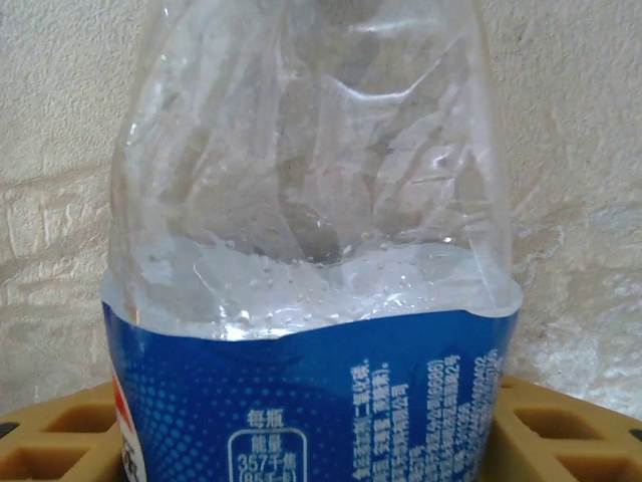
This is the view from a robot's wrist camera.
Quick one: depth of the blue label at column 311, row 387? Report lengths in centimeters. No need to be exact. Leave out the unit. 5
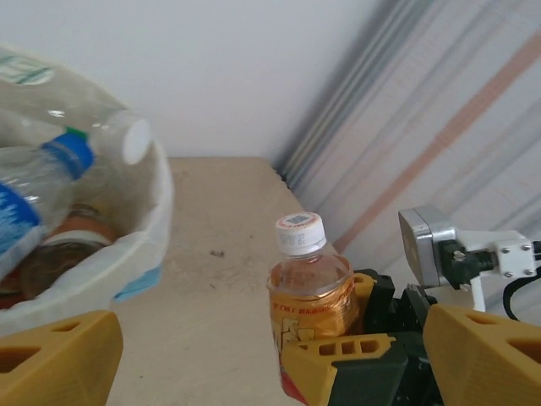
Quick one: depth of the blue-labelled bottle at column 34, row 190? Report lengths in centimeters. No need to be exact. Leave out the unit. 19
